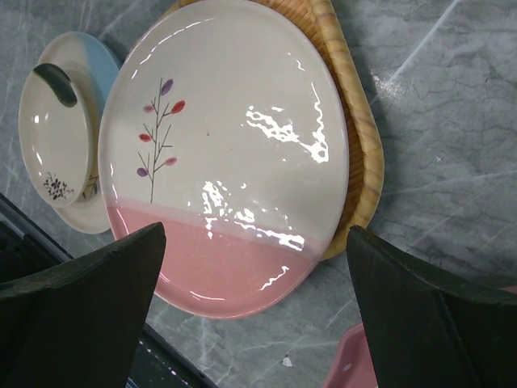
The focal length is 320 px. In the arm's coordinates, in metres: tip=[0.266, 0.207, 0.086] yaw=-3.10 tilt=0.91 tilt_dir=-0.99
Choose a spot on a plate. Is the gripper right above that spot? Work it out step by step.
Plate: at (241, 170)
Where the gripper would land: (294, 217)
Gap right in the image ~ -0.040 m
Gap up in the image ~ 0.026 m
Image right, in the arm's axes = (cos(yaw), sin(yaw)) = (cos(-3.10), sin(-3.10)) = (-0.999, -0.042)
Image up, in the arm's axes = (-sin(yaw), cos(yaw)) = (0.042, -0.999)
Move = gap right * image right + gap up * image up = -0.040 * (-0.999, -0.042) + 0.026 * (0.042, -0.999) = (0.041, -0.024) m
Target = tip + move = (0.266, 0.207) + (0.041, -0.024) = (0.307, 0.183) m
Distance to move = sqrt(0.041**2 + (-0.024)**2) = 0.048 m
Lined up (within 0.02 m)? 0.048 >= 0.02, so no
